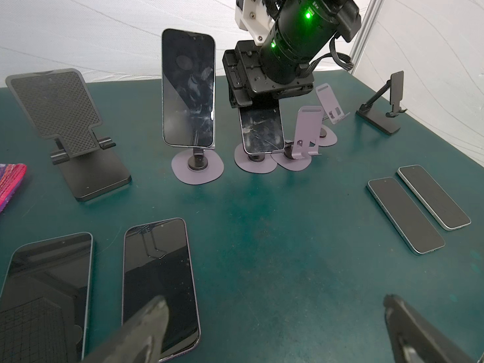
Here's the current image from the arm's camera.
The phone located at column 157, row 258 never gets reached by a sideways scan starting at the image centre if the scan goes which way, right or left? Right
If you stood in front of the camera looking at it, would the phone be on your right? Yes
